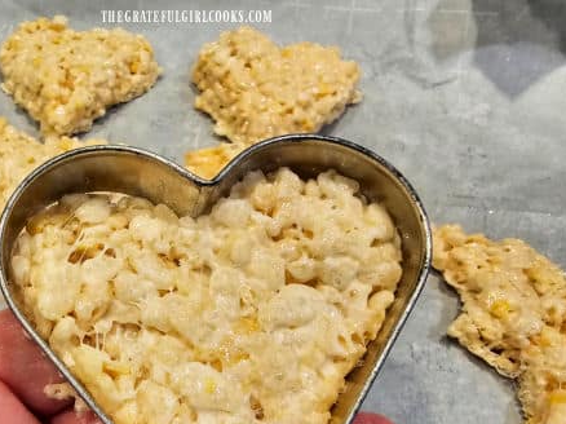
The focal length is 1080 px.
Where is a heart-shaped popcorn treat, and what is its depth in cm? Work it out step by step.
Position in the image: (217, 327)
Opposite edges: (27, 226), (337, 393)
Apparent size = √((337 - 27)² + (393 - 226)²) = 352 px
Actual size ≈ 6.7 cm
Depth = focal length × actual size / apparent size = 1080 × 6.7 / 352 = 20.6 cm
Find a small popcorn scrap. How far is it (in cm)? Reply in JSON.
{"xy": [524, 326], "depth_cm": 27.1}
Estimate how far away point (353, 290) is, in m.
0.21
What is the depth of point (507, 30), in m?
0.33
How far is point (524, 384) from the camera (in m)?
0.27
